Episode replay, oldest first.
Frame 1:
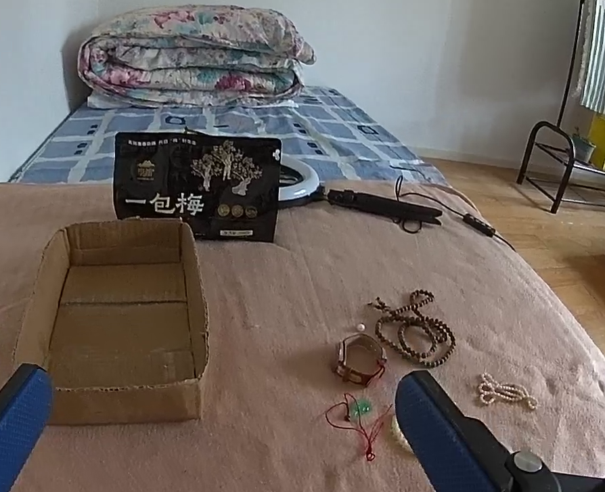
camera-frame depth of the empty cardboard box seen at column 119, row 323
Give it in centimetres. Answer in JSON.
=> {"result_cm": 42.0}
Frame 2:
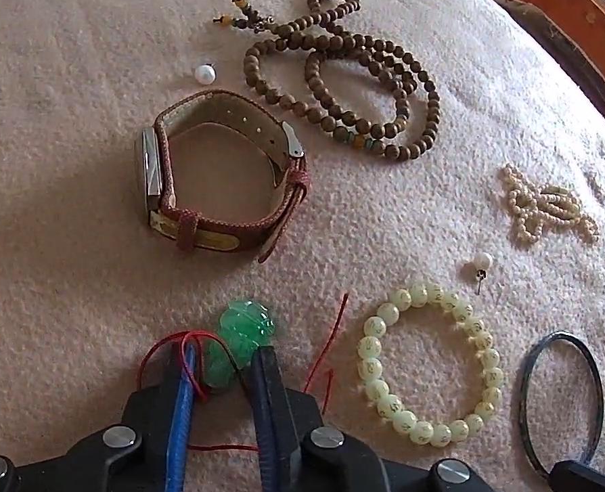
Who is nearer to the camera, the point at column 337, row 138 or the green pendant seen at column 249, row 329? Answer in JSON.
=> {"result": "green pendant seen at column 249, row 329"}
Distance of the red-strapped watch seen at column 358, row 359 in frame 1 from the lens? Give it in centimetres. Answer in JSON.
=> {"result_cm": 44.0}
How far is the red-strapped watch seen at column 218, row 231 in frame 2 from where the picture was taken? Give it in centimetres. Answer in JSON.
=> {"result_cm": 12.2}
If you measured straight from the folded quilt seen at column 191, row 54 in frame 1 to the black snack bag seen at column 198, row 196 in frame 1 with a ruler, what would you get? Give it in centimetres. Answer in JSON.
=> {"result_cm": 81.2}
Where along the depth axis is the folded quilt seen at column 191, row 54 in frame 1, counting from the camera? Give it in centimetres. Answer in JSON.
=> {"result_cm": 116.4}
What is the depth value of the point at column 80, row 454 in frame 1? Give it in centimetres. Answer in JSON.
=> {"result_cm": 28.7}
